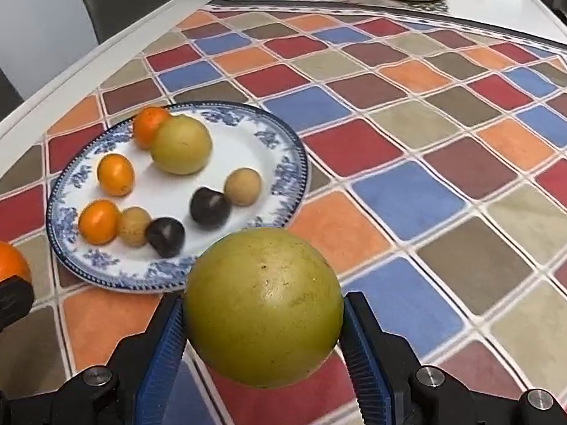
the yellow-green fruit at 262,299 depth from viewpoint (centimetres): 9.7
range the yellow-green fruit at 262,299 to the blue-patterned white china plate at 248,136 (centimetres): 25.8
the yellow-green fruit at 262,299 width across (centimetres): 4.4
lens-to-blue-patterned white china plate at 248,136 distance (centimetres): 34.2
